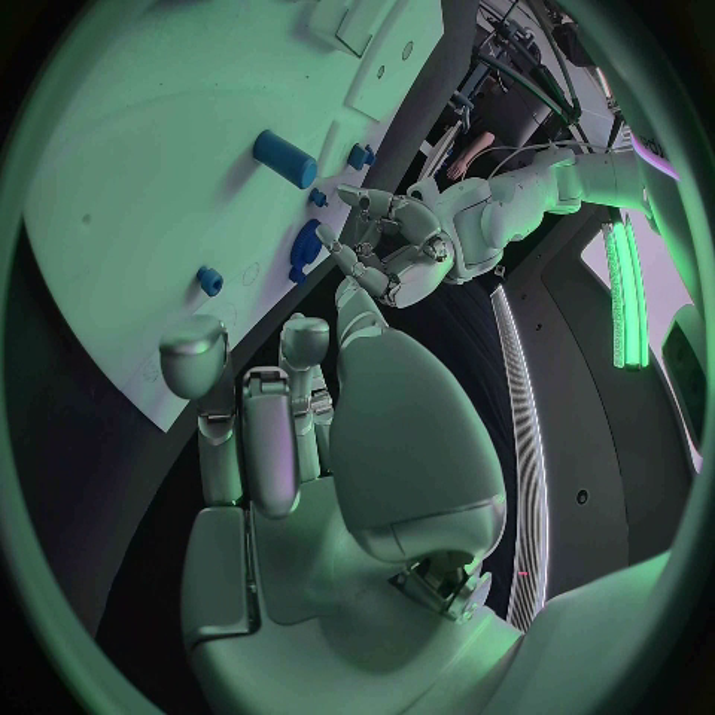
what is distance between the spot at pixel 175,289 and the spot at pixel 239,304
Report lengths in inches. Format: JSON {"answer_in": 3.8}
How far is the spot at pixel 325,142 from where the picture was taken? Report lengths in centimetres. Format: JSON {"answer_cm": 15.0}
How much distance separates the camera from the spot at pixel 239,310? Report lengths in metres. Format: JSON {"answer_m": 0.192}
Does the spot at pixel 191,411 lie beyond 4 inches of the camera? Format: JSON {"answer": true}
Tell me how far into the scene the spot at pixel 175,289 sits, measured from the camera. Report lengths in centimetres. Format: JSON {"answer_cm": 9.1}
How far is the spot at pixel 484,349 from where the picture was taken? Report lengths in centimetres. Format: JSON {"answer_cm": 153.4}
